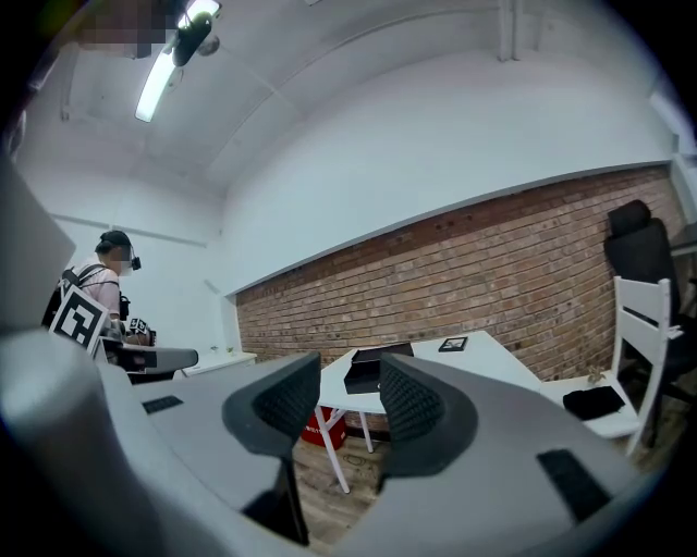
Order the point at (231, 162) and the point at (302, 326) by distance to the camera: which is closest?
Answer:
the point at (302, 326)
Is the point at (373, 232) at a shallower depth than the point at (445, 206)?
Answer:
nope
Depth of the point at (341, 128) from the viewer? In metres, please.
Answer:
1.12 metres
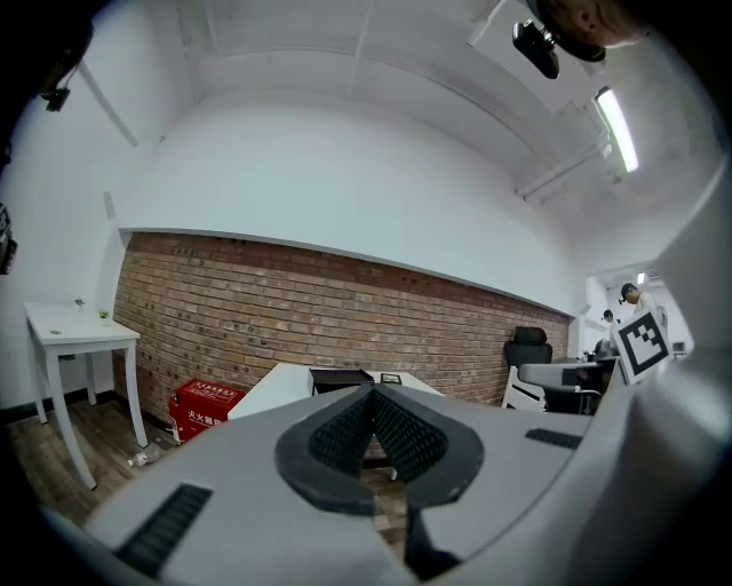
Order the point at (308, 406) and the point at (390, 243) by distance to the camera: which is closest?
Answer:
the point at (308, 406)
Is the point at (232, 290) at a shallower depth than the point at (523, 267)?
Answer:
yep
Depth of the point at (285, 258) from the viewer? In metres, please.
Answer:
0.98 metres
